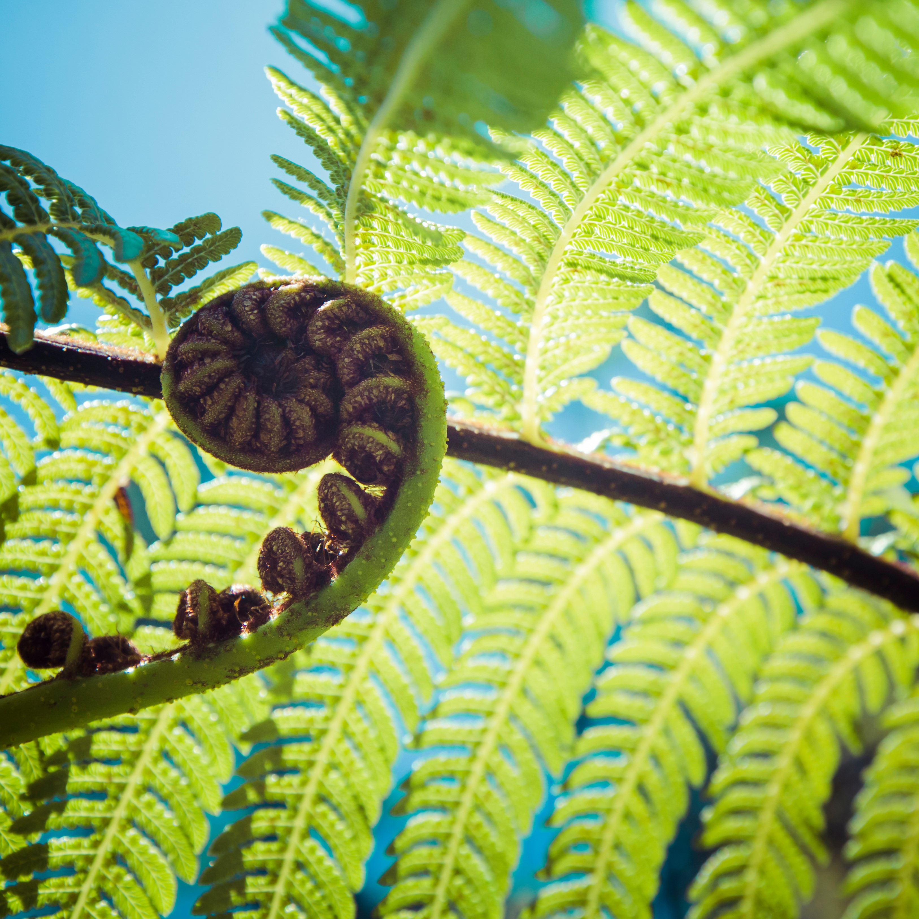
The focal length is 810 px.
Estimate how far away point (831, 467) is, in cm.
28.6
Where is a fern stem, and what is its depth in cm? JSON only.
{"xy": [748, 302], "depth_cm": 24.8}
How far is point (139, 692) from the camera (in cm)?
16.2
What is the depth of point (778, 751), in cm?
30.6
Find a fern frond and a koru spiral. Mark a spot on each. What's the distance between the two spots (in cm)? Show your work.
Fern frond: at (762, 297), depth ≈ 24.6 cm
Koru spiral: at (292, 422), depth ≈ 17.3 cm
Difference across the image ≈ 13.0 cm
Depth difference = 24.6 - 17.3 = 7.3 cm
Distance = sqrt(difference across the image^2 + depth difference^2) = sqrt(13.0^2 + 7.3^2) = 14.9 cm
